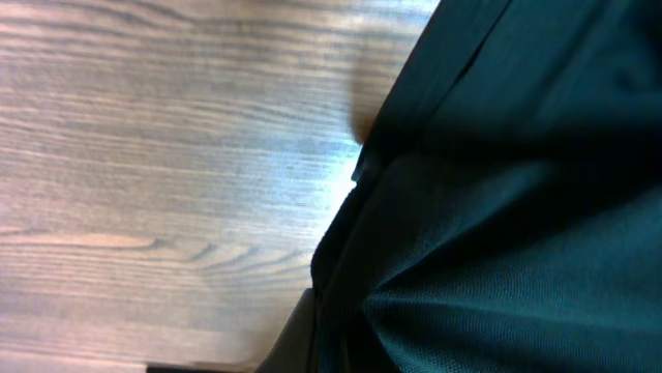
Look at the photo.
Do you think pixel (79, 183) or pixel (84, 94) is closer to the camera?
=> pixel (84, 94)
Do you think pixel (27, 260) or pixel (423, 84) is closer to the camera?
=> pixel (423, 84)
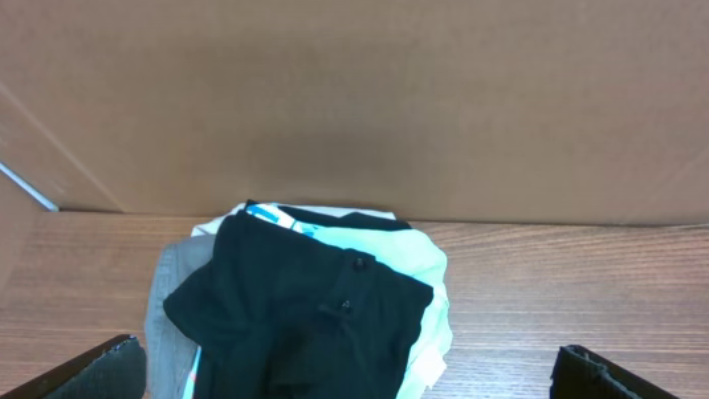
Do you think pixel (475, 204) or pixel (390, 366) is closer to the camera?
=> pixel (390, 366)
Do you think pixel (78, 39) or pixel (98, 341) is closer to the camera?
=> pixel (78, 39)
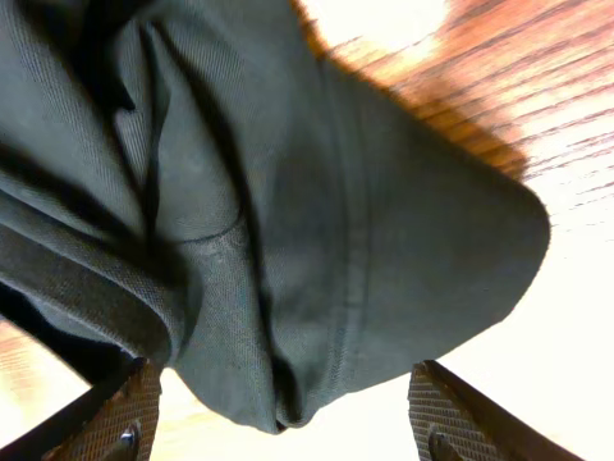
Do you think pixel (49, 223) or pixel (573, 397) is closer to the camera?
=> pixel (49, 223)
Do you think pixel (417, 382) or pixel (454, 46) is closer to the camera?
=> pixel (417, 382)
